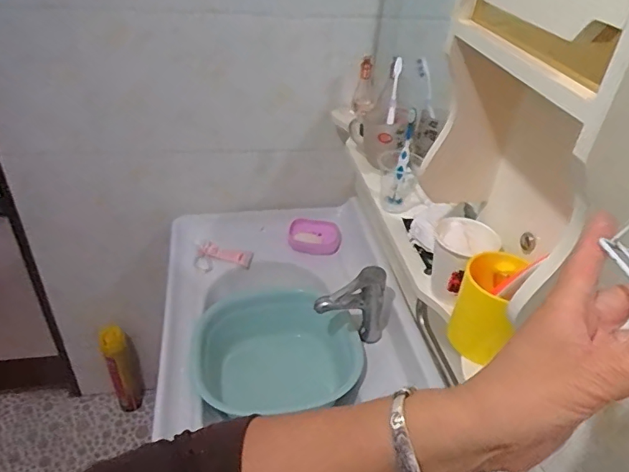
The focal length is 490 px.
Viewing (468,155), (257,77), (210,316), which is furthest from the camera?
(257,77)

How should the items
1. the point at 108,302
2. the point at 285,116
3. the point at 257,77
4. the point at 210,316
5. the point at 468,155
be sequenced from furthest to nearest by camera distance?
1. the point at 108,302
2. the point at 285,116
3. the point at 257,77
4. the point at 210,316
5. the point at 468,155

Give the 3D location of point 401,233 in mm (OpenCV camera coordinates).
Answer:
(126, -4, 703)

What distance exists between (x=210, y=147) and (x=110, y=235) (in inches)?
14.67

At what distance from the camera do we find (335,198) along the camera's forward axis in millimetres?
1238

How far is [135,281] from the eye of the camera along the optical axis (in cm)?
137.8

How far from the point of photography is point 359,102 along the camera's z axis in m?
1.046

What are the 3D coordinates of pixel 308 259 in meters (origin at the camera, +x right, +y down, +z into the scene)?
(-0.014, 0.058, 1.166)

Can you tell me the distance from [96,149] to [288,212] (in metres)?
0.448

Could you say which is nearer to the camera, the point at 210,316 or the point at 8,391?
the point at 210,316

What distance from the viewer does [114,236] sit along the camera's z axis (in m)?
1.275

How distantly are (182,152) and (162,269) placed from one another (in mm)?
404

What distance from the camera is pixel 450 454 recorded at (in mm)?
256

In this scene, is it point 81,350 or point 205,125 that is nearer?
point 205,125

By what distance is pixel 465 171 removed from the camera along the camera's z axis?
1.909ft

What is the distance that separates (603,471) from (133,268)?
1.184 meters

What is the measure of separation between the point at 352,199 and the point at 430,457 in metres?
0.996

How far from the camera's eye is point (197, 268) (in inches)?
40.85

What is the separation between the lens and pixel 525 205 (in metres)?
0.618

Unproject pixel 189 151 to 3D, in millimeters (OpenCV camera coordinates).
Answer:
(-293, -198, 1138)

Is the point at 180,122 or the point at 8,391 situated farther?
the point at 8,391

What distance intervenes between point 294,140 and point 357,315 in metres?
0.503

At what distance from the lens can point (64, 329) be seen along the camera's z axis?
1372 mm
